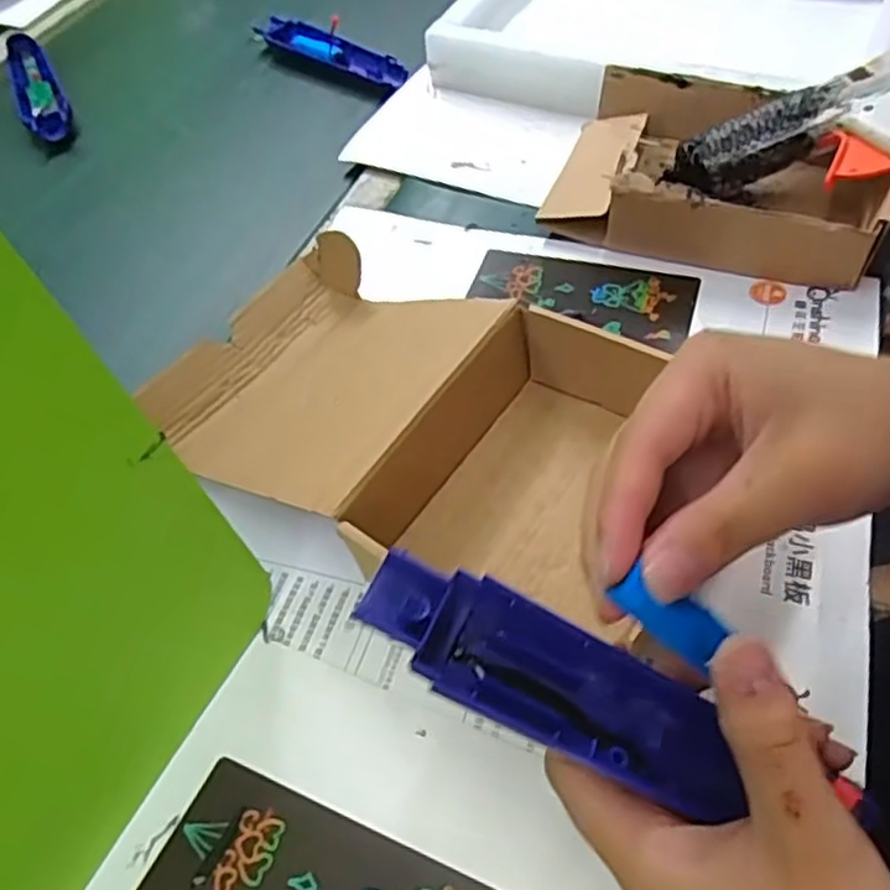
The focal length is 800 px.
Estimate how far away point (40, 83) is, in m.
0.681
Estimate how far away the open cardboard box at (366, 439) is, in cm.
42.1
